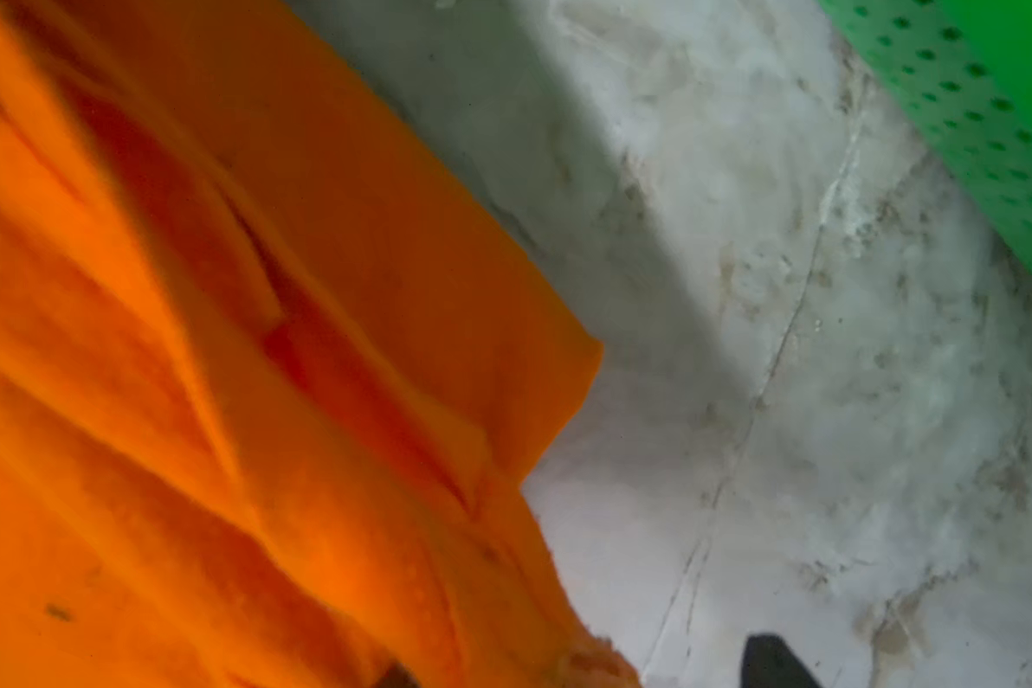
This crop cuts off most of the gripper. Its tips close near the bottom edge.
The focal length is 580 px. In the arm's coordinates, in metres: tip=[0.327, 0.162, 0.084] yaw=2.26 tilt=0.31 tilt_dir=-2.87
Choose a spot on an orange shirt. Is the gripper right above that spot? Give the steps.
Orange shirt: pixel (157, 364)
Spot straight below the gripper: (570, 480)
Gap right in the picture ≈ -0.067 m
Gap up in the picture ≈ 0.046 m
Picture right, in the arm's axes = (cos(yaw), sin(yaw)) = (cos(2.26), sin(2.26)) = (-0.636, 0.772)
Picture up, in the arm's axes = (-sin(yaw), cos(yaw)) = (-0.772, -0.636)
Move = gap right × picture right + gap up × picture up = -0.067 × (-0.636, 0.772) + 0.046 × (-0.772, -0.636) = (0.007, -0.081) m
Goal = tip + move = (0.327, 0.162) + (0.007, -0.081) = (0.334, 0.081) m
Distance to move = √(0.007² + (-0.081)²) = 0.081 m
Lined up (within 0.02 m)? 0.081 ≥ 0.02, so no
